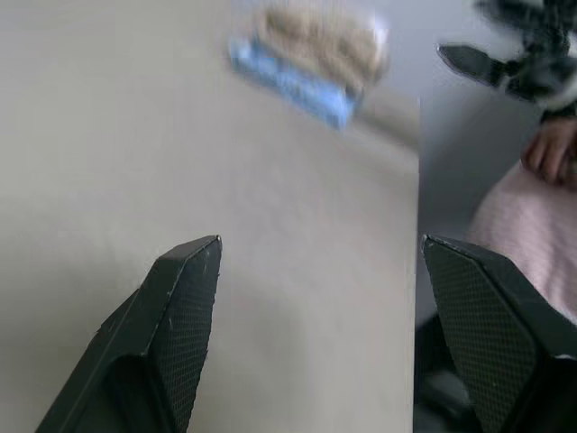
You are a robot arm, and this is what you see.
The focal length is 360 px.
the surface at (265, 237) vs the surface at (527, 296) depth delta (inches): 6.2
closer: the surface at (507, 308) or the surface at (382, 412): surface at (507, 308)
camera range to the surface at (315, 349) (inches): 6.9
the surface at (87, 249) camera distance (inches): 6.6
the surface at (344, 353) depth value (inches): 7.2
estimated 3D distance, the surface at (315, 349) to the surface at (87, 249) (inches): 4.7
